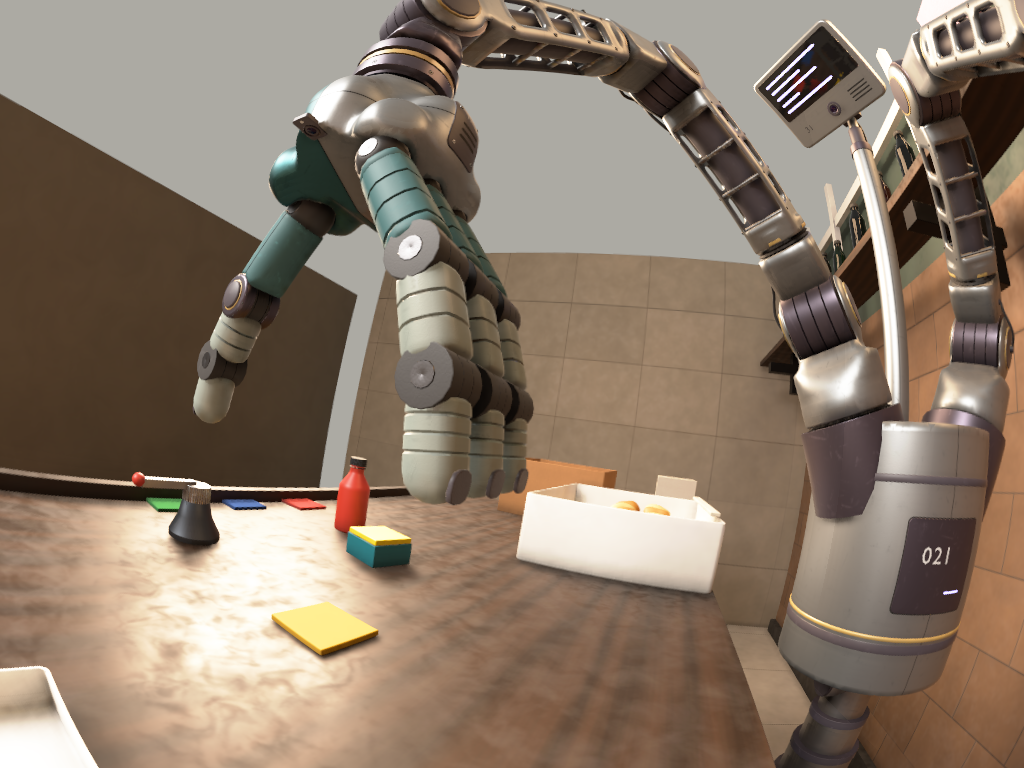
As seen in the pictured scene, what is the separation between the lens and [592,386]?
311.5cm

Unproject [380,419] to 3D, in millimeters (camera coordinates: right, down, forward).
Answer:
(-1187, 320, 3701)

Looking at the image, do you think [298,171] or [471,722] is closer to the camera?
[298,171]

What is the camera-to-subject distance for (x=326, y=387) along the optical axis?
5131 millimetres

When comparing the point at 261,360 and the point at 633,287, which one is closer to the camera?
the point at 633,287

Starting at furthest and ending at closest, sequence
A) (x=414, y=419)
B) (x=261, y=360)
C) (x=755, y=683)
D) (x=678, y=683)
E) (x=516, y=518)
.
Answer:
1. (x=261, y=360)
2. (x=755, y=683)
3. (x=516, y=518)
4. (x=678, y=683)
5. (x=414, y=419)

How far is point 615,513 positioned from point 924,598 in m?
0.60

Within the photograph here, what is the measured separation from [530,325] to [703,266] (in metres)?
1.46

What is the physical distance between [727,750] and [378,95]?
1.869 ft

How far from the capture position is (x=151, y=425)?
288.8 cm

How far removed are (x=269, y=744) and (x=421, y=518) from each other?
3.097ft

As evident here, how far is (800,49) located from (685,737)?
1228 millimetres

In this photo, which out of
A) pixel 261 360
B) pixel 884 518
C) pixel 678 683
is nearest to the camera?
pixel 678 683

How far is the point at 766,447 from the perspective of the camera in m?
2.60

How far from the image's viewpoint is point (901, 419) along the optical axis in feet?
1.48

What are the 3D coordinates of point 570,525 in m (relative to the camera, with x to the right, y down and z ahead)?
(0.120, 0.290, 0.831)

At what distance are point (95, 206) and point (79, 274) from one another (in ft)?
1.90

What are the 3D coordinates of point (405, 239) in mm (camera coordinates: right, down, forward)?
(-44, -60, 166)

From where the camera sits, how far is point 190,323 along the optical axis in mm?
3213

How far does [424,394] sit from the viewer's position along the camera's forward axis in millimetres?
150

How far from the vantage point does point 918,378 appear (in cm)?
113.5

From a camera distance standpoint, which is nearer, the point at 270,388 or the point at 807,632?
the point at 807,632

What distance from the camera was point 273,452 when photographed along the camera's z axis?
4.37 metres
